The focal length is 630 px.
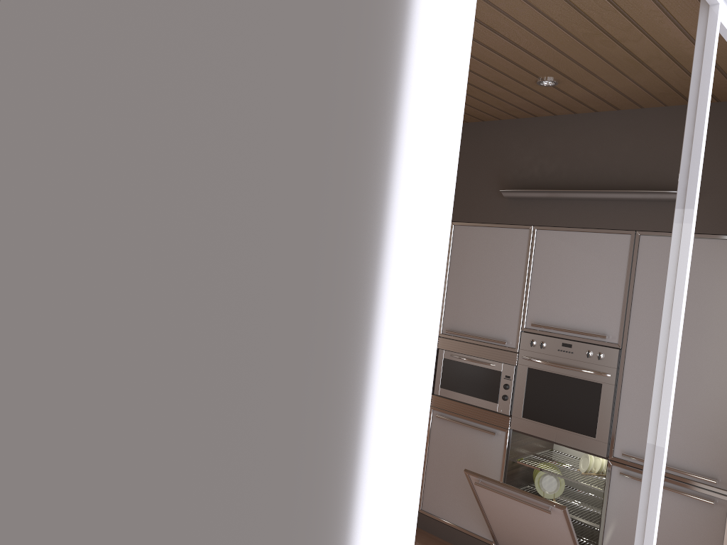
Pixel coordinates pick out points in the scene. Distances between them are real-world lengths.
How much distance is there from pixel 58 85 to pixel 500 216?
142 inches

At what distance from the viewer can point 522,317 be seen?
3761 millimetres

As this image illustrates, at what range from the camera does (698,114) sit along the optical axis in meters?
1.61

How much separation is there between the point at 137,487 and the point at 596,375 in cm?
327

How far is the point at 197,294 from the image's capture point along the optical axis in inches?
21.7

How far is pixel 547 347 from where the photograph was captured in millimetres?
3632

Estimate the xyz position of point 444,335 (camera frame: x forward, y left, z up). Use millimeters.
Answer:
(4140, -535, -413)

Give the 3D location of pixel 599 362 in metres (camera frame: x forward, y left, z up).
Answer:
(3.42, -1.28, -0.49)

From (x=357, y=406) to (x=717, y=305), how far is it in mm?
2906

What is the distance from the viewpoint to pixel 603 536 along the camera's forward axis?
3358 mm

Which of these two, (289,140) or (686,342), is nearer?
(289,140)

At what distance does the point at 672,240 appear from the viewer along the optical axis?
1.64m

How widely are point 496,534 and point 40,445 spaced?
3.67m

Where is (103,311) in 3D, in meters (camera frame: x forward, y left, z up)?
(0.49, 0.20, -0.03)

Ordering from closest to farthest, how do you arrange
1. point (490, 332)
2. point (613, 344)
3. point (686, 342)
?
1. point (686, 342)
2. point (613, 344)
3. point (490, 332)

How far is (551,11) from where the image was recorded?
2267 mm

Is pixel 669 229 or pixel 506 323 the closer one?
pixel 669 229

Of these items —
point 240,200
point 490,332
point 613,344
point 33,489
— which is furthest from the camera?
point 490,332

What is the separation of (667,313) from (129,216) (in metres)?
1.51

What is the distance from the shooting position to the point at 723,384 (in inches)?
119

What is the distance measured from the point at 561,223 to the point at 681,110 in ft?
2.75

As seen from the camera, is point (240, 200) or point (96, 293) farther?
point (240, 200)

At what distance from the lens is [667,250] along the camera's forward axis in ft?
10.6
